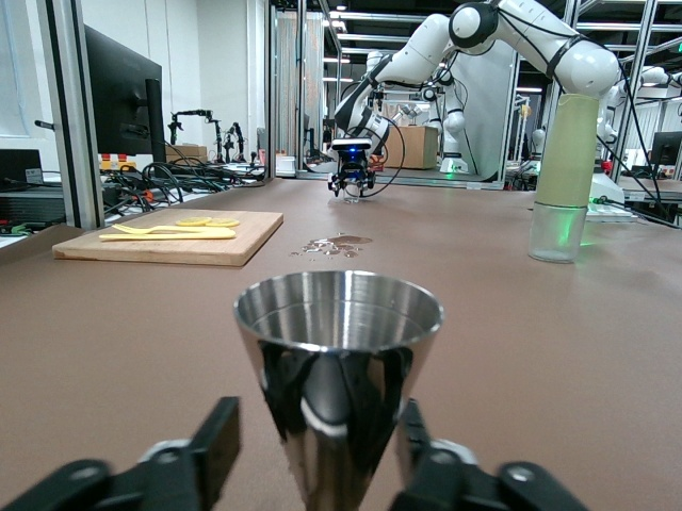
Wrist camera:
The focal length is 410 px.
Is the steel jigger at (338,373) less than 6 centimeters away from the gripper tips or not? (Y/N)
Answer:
N.
